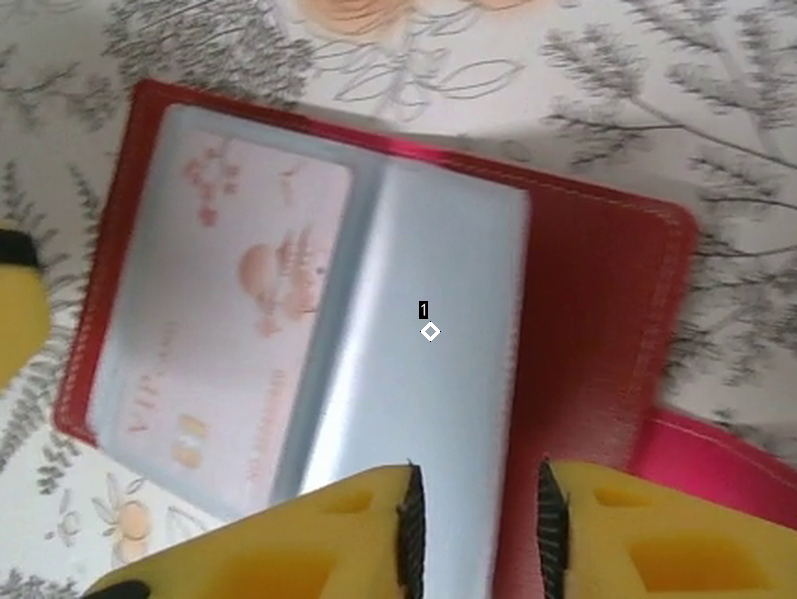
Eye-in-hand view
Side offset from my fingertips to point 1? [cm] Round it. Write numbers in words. left: one centimetre
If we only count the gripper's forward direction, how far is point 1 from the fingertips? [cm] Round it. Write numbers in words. seven centimetres
